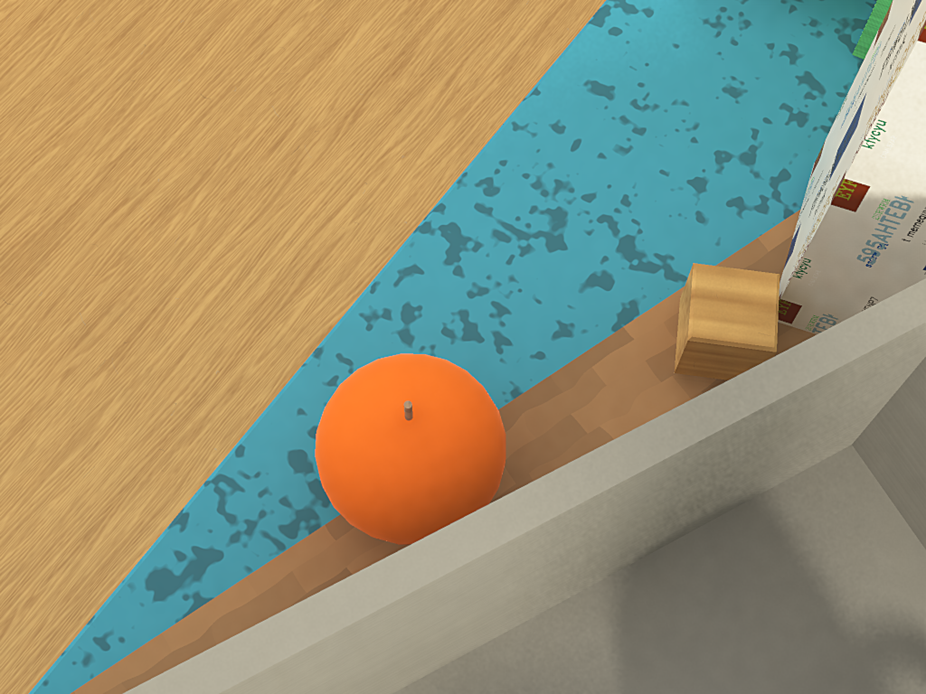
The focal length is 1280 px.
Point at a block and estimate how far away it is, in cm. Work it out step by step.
Position in the image: (726, 321)
Edges: (678, 317), (777, 329)
Size in pixels = √((777 - 678)² + (329 - 317)²) = 100 px
Physical size ≈ 3.5 cm
Distance = focal length × physical size / size in pixels = 1280 × 3.5 / 100 = 44.8 cm
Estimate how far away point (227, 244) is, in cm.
153.1
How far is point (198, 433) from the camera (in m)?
1.43
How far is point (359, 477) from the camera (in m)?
0.40
